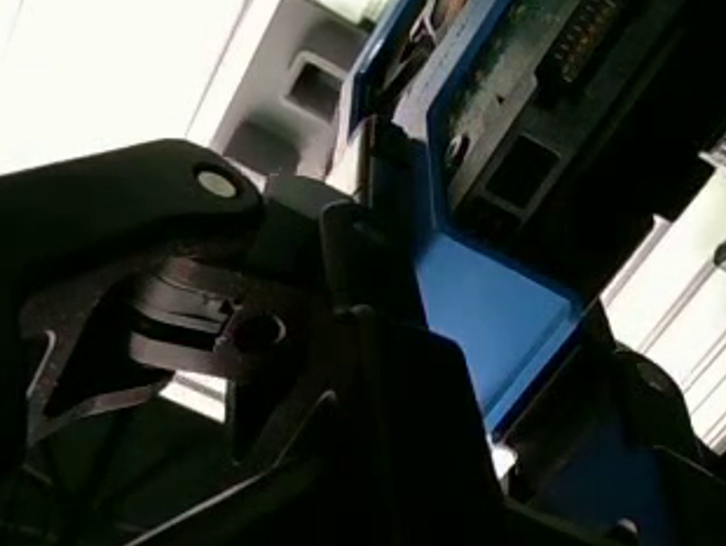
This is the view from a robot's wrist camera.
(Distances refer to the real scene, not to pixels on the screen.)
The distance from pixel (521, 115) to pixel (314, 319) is 45 mm.
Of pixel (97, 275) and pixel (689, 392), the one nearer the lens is pixel (97, 275).
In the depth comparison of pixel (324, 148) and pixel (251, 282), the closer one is pixel (251, 282).
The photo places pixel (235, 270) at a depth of 108 mm.
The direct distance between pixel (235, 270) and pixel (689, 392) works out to 527 mm.
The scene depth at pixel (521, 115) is 128 mm.
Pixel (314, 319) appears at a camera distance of 106 mm.
